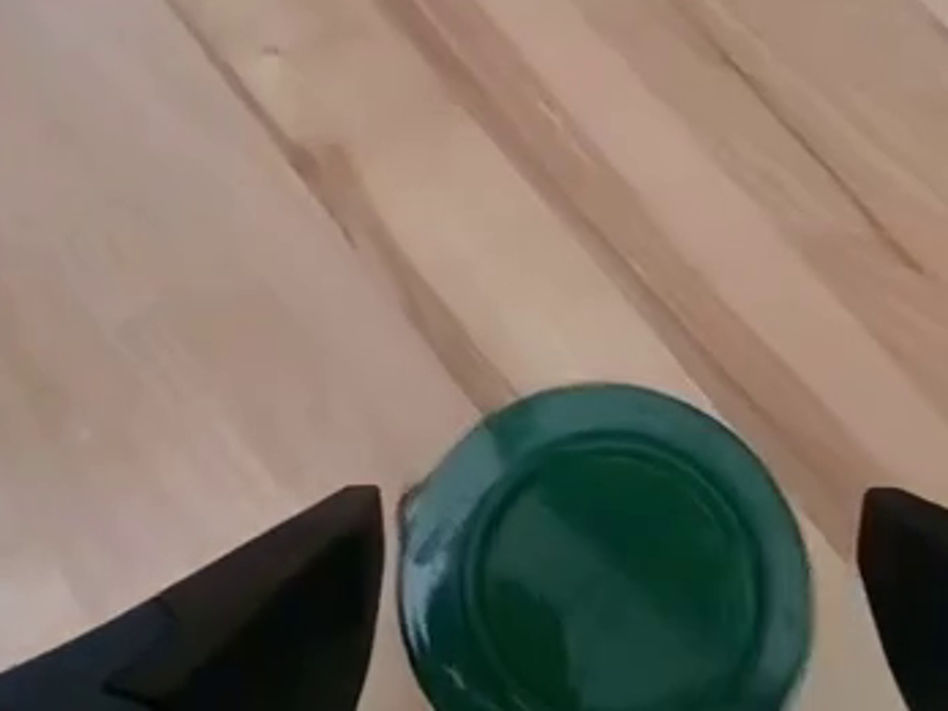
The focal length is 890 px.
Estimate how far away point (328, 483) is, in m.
0.197
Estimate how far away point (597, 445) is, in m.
0.096
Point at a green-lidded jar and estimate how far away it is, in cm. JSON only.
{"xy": [603, 554], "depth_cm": 9.2}
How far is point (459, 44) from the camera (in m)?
0.243
